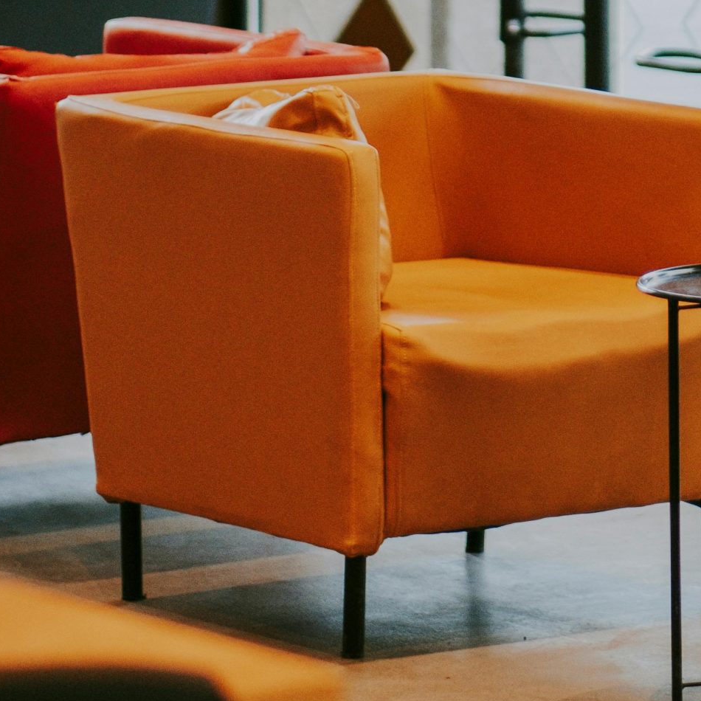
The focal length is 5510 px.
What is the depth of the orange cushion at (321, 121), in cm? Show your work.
Edge pixels: (215, 113), (384, 293)
Physical size ≈ 36.4 cm
Size in the image = sqrt((384 - 215)^2 + (293 - 113)^2) = 247 px
Depth = focal length * physical size / size in the image = 5510 * 36.4 / 247 = 812.0 cm
